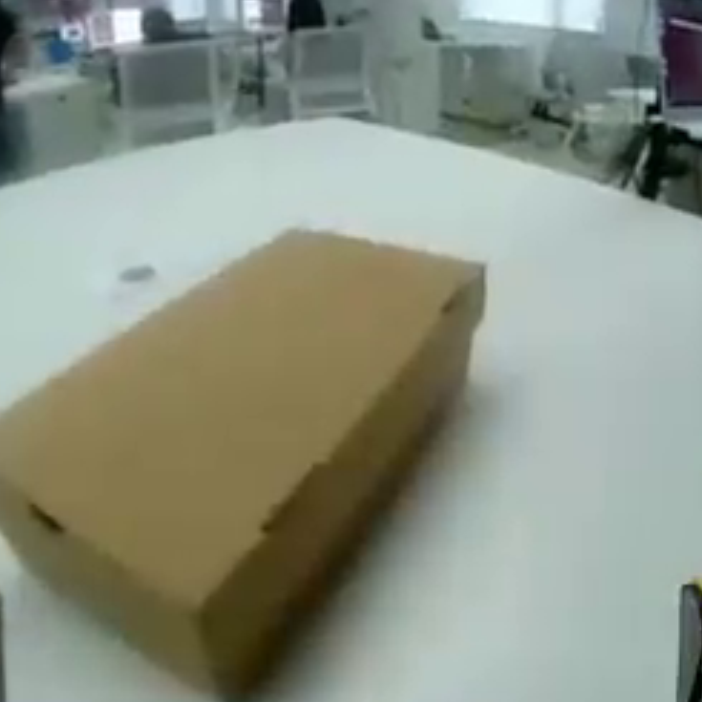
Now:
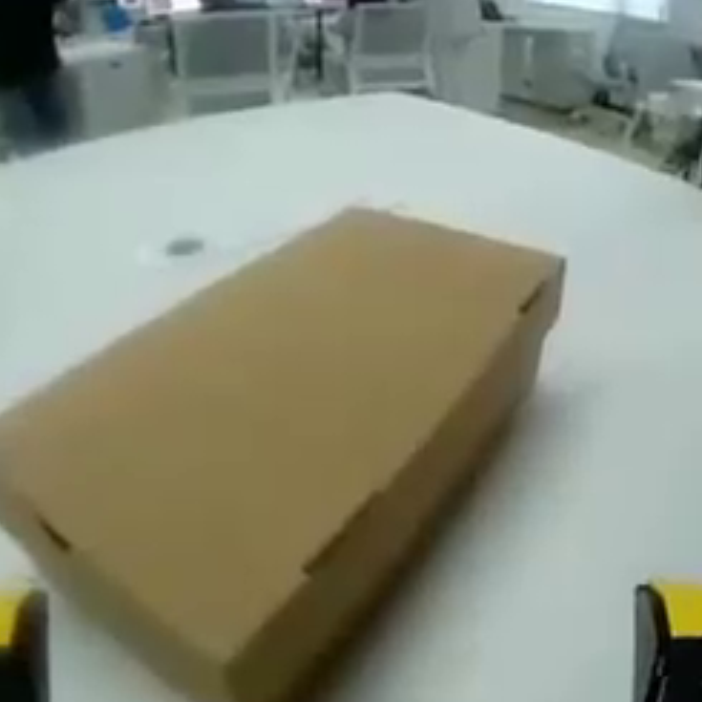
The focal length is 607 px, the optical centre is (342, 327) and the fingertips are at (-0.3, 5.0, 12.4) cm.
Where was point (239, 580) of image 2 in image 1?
[206, 540]
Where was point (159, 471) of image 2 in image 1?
[131, 457]
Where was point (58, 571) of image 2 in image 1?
[40, 556]
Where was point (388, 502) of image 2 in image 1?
[332, 472]
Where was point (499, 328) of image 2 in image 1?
[424, 326]
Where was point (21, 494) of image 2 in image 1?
[15, 487]
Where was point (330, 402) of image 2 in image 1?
[277, 394]
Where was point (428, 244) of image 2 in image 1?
[363, 260]
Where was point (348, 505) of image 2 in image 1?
[297, 474]
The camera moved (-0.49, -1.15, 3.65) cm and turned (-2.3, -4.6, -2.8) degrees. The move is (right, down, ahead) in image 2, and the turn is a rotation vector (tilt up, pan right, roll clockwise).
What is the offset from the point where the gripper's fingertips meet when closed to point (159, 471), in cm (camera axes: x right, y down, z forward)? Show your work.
Match in image 1: (131, 457)
Lens distortion: noticeable, but triangulation still works here
Corrected for the turn = (131, 457) rotated by (2.3, 4.6, 2.8) degrees = (180, 420)
Parallax in y = 420 - 471 = -51 px
Pixels from centre = 420 - 327 = 93 px
Depth = (focal length * move down - pixels from centre * move ahead) / parallax = (607 * (-1.15) - 93 * 3.65) / (-51) = (-698.05 - 339.45) / (-51) = -1037.5 / (-51) = 20.3 cm
Right of the camera ≈ -6.5 cm
Down from the camera ≈ 5.1 cm
Offset = (right, down, depth) - fingertips = (-6.5, 5.1, 20.3) - (-0.3, 5.0, 12.4) = (-6.2, 0.1, 7.9) cm
If I closed now, would that point be between the fingertips? no
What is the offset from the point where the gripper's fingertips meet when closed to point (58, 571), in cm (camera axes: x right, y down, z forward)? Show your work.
Match in image 1: (40, 556)
Lens distortion: noticeable, but triangulation still works here
Corrected for the turn = (40, 556) rotated by (2.3, 4.6, 2.8) degrees = (93, 508)
Parallax in y = 508 - 571 = -63 px
Pixels from centre = 508 - 327 = 181 px
Depth = (focal length * move down - pixels from centre * move ahead) / parallax = (607 * (-1.15) - 181 * 3.65) / (-63) = (-698.05 - 660.65) / (-63) = -1358.7 / (-63) = 21.6 cm
Right of the camera ≈ -11.7 cm
Down from the camera ≈ 10.1 cm
Offset = (right, down, depth) - fingertips = (-11.7, 10.1, 21.6) - (-0.3, 5.0, 12.4) = (-11.4, 5.1, 9.2) cm
If I closed now, would that point be between the fingertips? no
